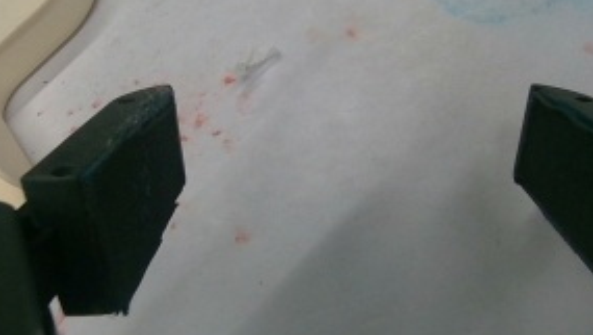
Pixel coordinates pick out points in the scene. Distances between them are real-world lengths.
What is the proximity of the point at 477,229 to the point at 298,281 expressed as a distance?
47 mm

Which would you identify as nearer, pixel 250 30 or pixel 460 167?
pixel 460 167

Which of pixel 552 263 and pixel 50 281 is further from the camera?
pixel 552 263

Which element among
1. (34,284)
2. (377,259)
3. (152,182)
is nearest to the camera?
(34,284)

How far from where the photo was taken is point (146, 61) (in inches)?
6.97

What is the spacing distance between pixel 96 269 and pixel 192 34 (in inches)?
5.04

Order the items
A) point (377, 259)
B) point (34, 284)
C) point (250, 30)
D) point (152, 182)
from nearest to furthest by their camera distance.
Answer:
point (34, 284)
point (152, 182)
point (377, 259)
point (250, 30)

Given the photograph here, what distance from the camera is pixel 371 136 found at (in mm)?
127

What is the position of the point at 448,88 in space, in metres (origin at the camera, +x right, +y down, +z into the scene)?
(0.043, -0.022, 0.124)

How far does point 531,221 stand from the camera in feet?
0.337

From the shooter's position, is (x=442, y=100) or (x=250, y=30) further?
(x=250, y=30)

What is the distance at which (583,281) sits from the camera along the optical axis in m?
0.094

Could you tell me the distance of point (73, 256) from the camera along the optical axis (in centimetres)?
6.4

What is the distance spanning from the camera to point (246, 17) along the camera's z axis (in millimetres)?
167

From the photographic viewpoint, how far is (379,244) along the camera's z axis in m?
0.114

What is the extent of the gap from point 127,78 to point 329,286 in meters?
0.116

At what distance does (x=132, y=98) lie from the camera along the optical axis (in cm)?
8.6

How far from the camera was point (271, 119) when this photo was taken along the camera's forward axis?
5.62 inches

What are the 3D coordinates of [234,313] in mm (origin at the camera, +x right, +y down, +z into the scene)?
(-16, 38, 121)

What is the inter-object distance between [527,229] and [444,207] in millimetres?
20

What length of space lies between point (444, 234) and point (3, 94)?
0.185m

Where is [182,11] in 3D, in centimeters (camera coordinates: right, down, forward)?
(-4.6, -6.3, 18.2)

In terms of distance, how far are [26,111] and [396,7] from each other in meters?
0.155
